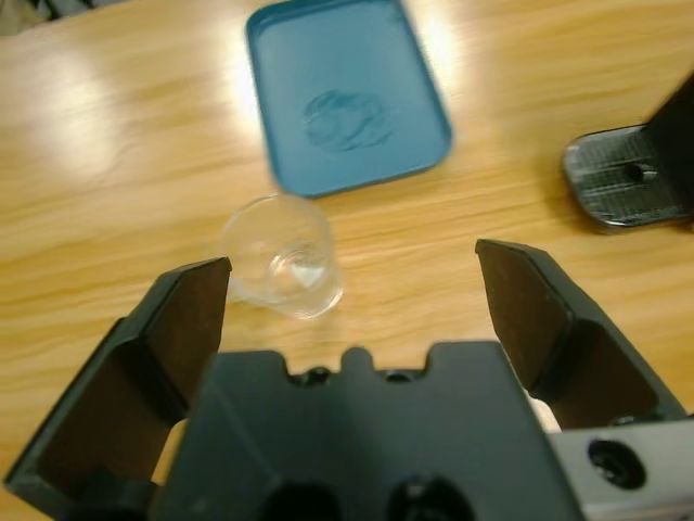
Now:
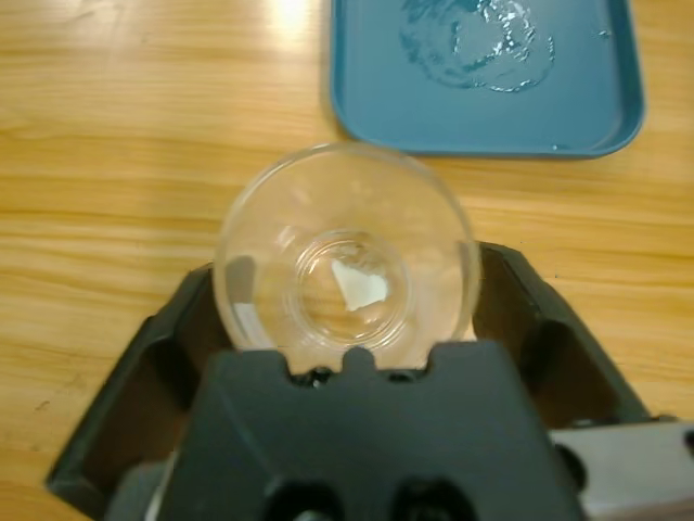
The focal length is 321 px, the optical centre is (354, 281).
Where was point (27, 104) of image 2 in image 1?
[94, 222]
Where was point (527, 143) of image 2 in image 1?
[392, 170]
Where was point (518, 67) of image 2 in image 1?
[377, 130]
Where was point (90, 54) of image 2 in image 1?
[128, 185]
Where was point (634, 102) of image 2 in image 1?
[448, 129]
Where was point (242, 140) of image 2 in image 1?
[227, 211]
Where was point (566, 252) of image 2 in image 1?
[431, 224]
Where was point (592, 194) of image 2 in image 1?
[439, 188]
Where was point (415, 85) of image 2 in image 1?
[320, 156]
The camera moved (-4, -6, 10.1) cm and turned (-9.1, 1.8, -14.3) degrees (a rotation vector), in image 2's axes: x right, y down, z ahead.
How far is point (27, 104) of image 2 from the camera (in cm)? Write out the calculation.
Same point in image 1: (94, 222)
Lens distortion: too large to triangulate
Depth ~ 18.0 cm
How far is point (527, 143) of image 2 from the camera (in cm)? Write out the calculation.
Same point in image 1: (392, 170)
Lens distortion: small
With the camera's turn undone = (392, 170) rotated by (9.1, -1.8, 14.3) degrees = (419, 123)
Shift in x = 419 - 527 = -108 px
Pixels from centre = 419 - 354 = 65 px
Depth = (focal length * move right - pixels from centre * move ahead) / shift = (321 * (-4) - 65 * 10.1) / (-108) = (-1284 - 656.5) / (-108) = -1940.5 / (-108) = 18.0 cm
